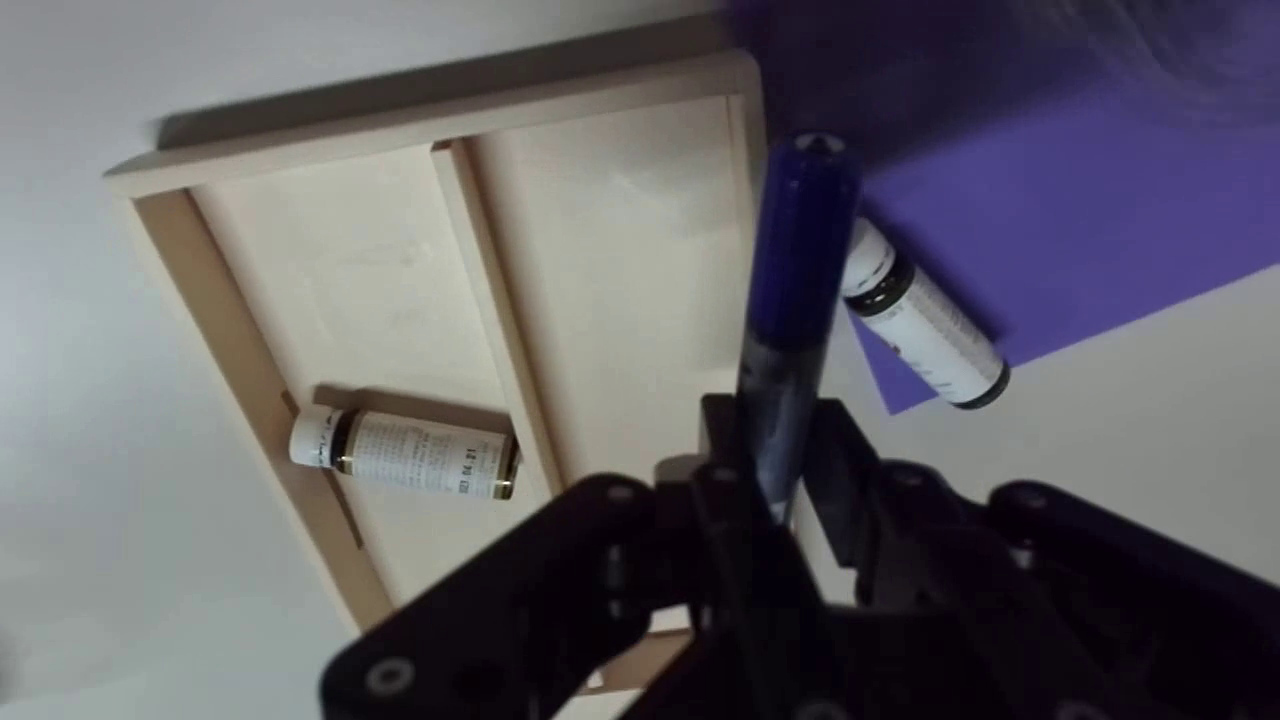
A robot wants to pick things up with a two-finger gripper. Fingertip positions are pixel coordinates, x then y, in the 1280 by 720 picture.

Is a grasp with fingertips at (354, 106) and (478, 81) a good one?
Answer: No

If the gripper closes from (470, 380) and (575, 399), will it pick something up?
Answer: Yes

